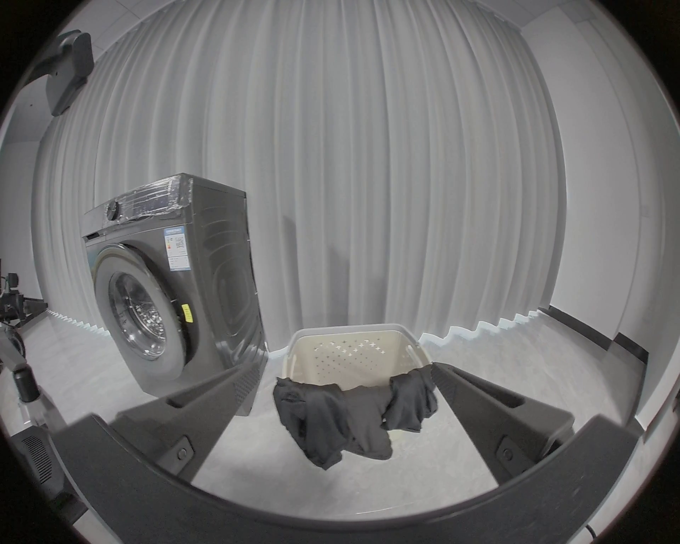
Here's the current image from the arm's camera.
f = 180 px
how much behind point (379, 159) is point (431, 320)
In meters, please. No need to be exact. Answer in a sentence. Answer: It's 0.26 metres deeper.
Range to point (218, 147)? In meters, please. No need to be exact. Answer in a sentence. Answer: The depth is 0.67 metres.
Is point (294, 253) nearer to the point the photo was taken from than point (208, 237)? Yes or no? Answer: no
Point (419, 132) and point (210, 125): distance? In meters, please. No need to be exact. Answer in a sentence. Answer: That's roughly 1.06 metres.
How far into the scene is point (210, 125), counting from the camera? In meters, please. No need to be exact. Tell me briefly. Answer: Approximately 0.67 metres.
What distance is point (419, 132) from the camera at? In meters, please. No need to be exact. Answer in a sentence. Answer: Point (419, 132) sits about 0.71 metres away.
